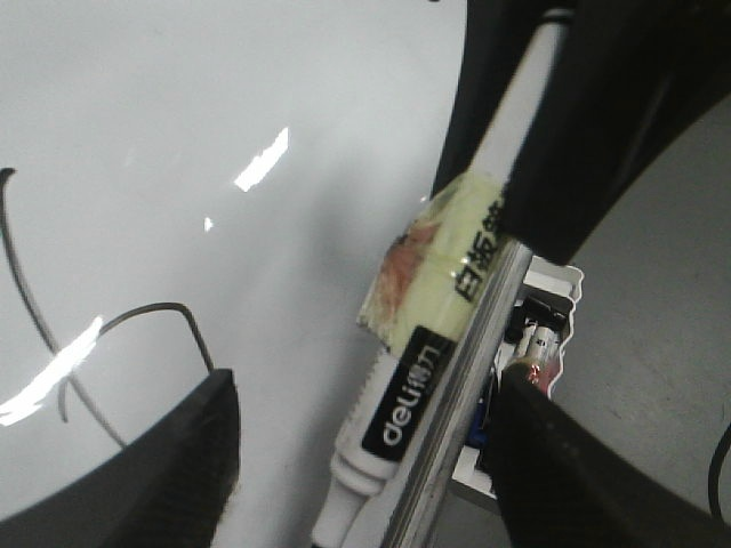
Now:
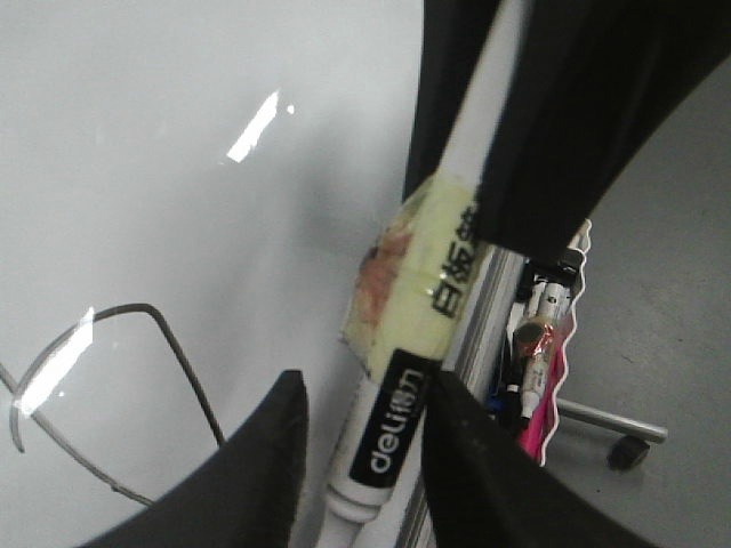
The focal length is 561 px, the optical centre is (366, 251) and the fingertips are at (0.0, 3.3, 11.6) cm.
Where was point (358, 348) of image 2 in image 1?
[378, 327]
